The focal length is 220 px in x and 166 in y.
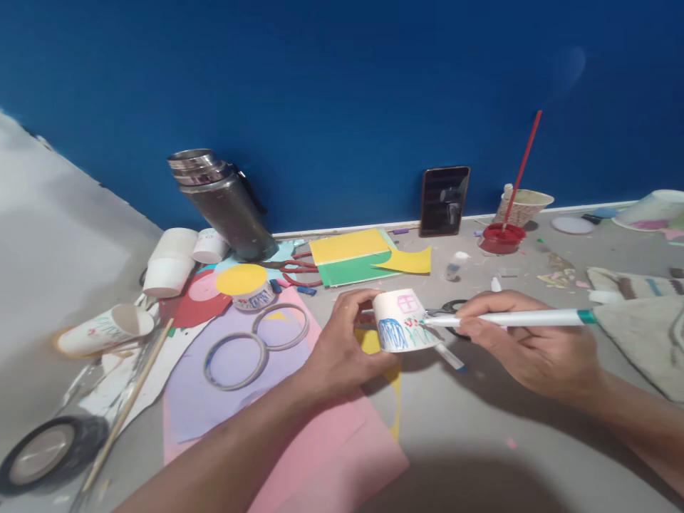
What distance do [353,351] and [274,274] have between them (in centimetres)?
24.8

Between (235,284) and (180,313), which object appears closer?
(235,284)

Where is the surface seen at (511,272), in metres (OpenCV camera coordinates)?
(0.273, 0.035, 0.361)

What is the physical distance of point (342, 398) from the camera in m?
0.249

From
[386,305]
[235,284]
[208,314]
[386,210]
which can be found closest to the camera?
[386,305]

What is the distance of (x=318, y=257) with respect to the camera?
42.7 cm

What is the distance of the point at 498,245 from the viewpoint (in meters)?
0.398

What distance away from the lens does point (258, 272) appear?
1.061 ft

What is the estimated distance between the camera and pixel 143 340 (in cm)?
34.2

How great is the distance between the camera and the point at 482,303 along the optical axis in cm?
17.7

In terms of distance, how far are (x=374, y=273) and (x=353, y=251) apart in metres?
0.073

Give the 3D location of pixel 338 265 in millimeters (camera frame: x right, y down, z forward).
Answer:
(-6, 22, 403)

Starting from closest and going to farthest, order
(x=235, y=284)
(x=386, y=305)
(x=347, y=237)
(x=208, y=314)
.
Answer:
1. (x=386, y=305)
2. (x=235, y=284)
3. (x=208, y=314)
4. (x=347, y=237)

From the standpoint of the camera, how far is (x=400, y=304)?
0.782 ft

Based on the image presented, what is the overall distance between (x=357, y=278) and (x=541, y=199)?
1.267 feet

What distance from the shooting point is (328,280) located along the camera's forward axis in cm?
38.1

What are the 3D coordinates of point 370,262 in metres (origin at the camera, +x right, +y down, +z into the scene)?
(0.051, 0.015, 0.404)

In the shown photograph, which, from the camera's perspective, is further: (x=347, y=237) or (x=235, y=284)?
(x=347, y=237)

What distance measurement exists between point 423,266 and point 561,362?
0.836 feet

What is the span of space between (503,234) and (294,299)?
39.8 cm

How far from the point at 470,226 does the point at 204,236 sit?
1.785ft

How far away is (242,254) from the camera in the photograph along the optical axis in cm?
43.8
